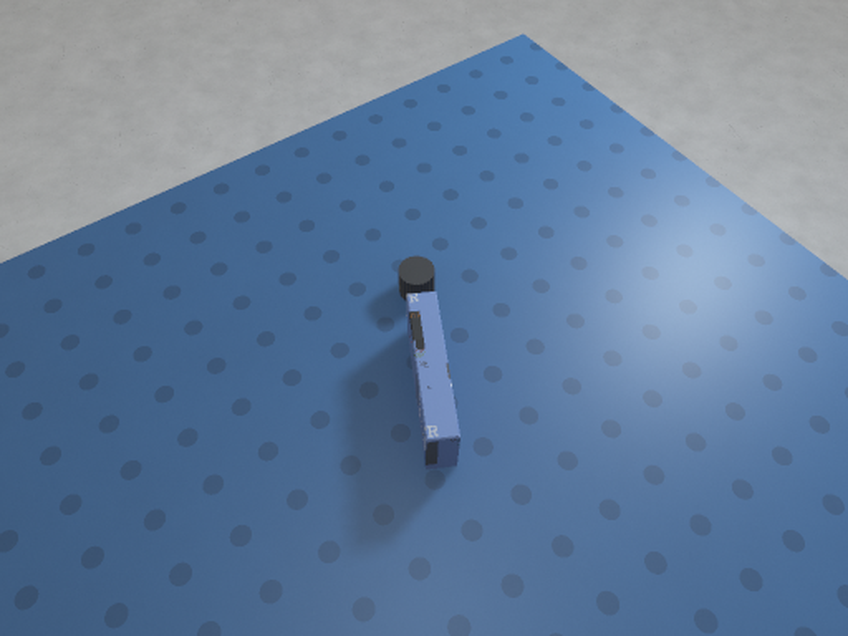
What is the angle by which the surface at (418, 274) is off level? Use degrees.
1 degree

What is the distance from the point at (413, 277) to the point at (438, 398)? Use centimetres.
9 centimeters

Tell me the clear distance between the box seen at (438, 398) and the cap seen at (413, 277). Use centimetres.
2 centimeters

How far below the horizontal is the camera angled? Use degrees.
56 degrees

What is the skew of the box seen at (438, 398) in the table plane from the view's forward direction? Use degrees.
7 degrees

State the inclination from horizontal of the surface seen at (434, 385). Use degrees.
0 degrees

